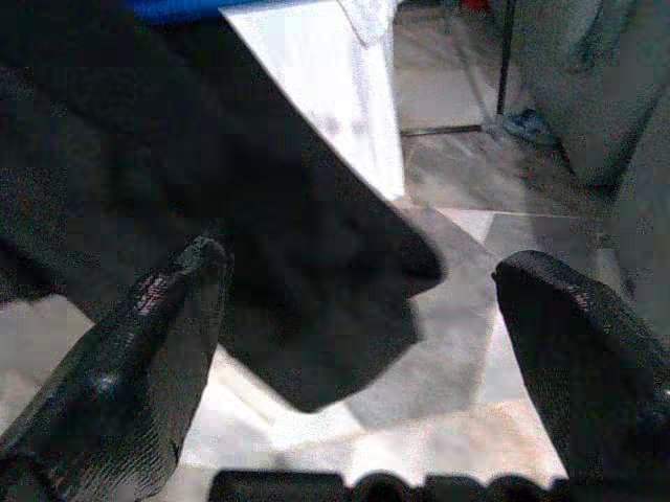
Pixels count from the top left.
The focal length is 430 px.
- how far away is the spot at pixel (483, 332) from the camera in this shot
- 0.814 m
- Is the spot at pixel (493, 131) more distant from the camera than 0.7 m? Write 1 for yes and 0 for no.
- 1
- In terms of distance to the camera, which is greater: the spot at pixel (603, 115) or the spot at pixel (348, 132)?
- the spot at pixel (603, 115)
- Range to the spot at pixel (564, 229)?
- 0.916 m
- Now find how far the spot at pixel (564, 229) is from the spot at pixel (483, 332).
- 0.310 m
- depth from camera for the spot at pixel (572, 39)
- 0.829 m
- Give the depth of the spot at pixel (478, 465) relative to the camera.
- 0.679 m
